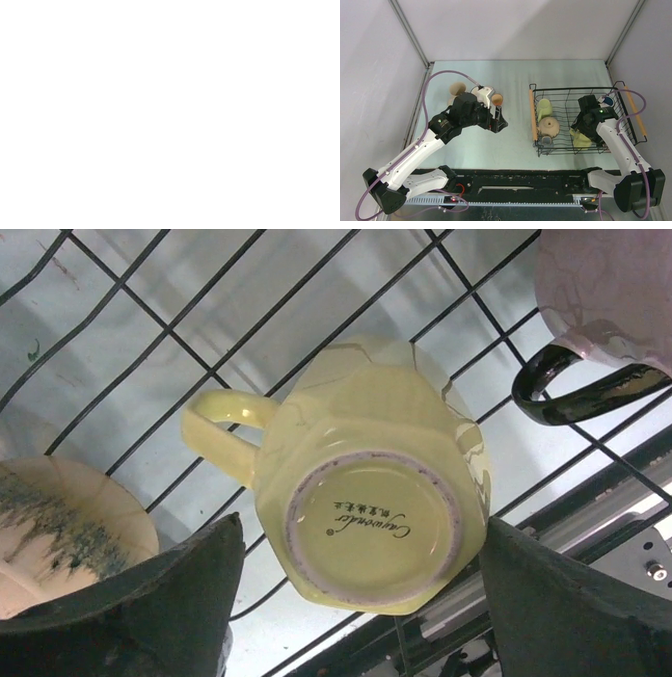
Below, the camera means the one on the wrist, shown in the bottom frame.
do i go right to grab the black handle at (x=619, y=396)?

Yes

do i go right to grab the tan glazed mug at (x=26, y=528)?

No

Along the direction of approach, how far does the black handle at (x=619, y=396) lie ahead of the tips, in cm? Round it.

3 centimetres

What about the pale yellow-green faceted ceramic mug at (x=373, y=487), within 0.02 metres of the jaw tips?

No

